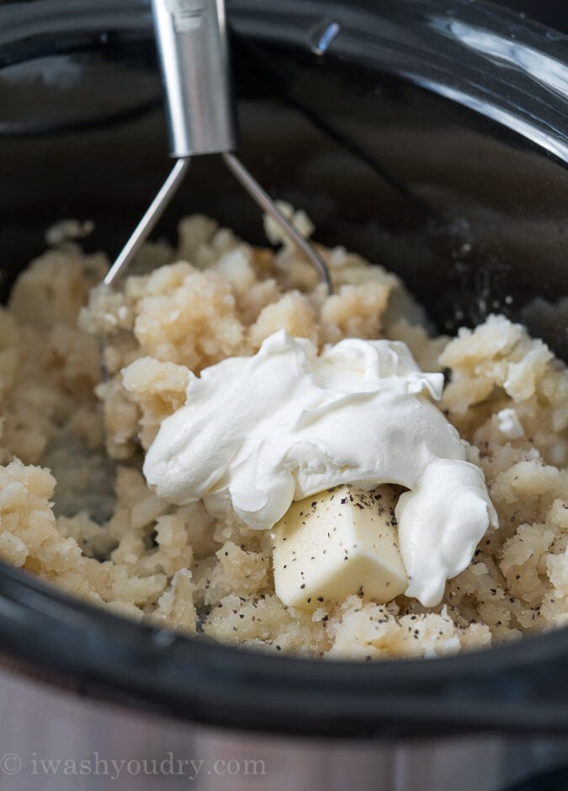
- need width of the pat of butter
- Approximately 4.0 centimetres.
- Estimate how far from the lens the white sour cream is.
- I'd say 45.4 centimetres.
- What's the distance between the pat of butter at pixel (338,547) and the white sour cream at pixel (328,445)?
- It's about 3.6 centimetres.
